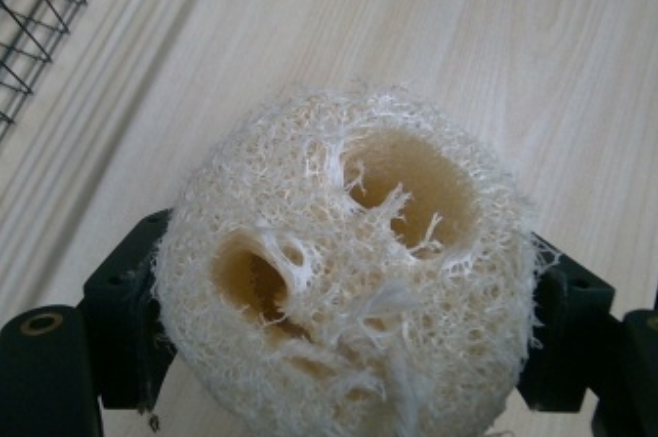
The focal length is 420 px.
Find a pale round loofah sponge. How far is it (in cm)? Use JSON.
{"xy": [346, 268], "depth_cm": 5.5}
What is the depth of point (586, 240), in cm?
16.1
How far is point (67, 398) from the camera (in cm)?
5.2
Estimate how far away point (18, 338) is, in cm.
6.2
